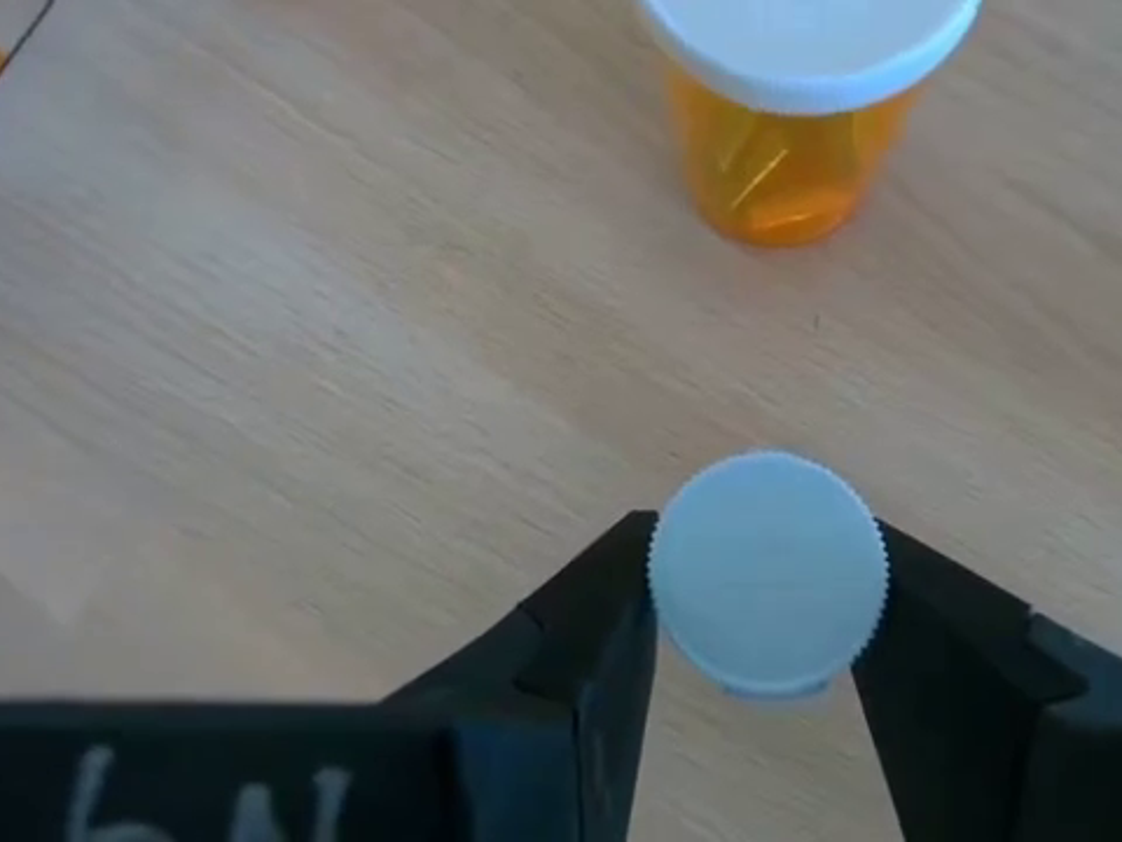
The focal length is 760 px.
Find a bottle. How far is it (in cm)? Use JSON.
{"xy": [767, 574], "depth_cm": 8.4}
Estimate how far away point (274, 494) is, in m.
0.150
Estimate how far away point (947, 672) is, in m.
0.075
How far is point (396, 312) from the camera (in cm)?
15.1
